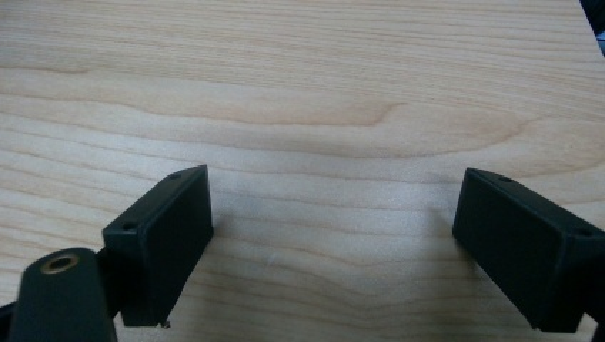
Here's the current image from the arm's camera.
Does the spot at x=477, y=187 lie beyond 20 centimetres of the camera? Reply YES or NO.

NO.

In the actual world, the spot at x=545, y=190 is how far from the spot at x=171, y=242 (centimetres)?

Approx. 12.4 centimetres.

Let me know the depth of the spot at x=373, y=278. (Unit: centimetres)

Approx. 9.8 centimetres.

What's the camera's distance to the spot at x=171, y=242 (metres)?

Approx. 0.067 metres.

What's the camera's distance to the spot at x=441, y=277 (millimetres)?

Approx. 98 millimetres.

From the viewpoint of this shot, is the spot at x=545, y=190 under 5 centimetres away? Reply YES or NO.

NO.

